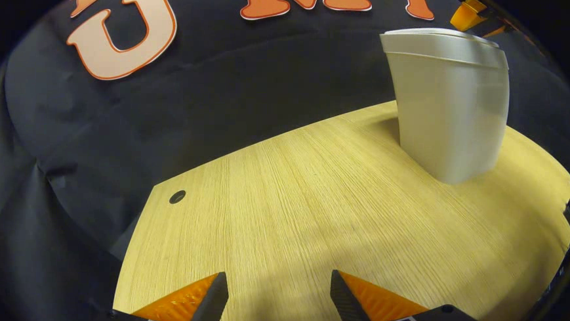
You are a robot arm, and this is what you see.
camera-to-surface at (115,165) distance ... 397 mm
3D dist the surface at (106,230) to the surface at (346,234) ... 588 mm
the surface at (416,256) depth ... 184 mm
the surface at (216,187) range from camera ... 415 mm
